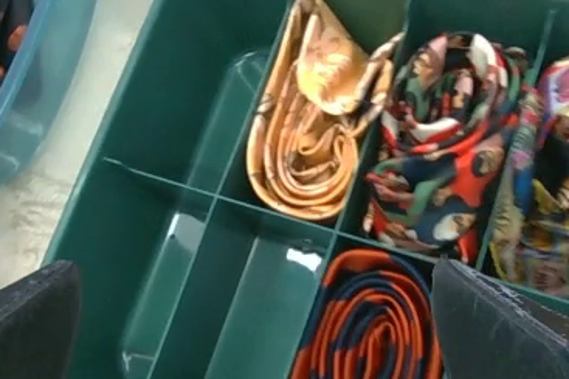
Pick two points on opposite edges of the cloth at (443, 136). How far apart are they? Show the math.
True span ≈ 9.9 cm
Edge pixels: (410, 249), (473, 35)
Span in pixels = √((473 − 410)² + (249 − 35)²) = 223 px
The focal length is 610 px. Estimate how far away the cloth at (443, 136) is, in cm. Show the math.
Depth = focal length × true span ÷ span in pixels = 610 × 9.9 ÷ 223 = 27.1 cm
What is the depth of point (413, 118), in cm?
25.5
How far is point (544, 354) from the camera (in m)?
0.092
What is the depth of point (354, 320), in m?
0.267
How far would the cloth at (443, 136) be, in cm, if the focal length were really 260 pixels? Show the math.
Depth = focal length × true span ÷ span in pixels = 260 × 9.9 ÷ 223 = 11.5 cm
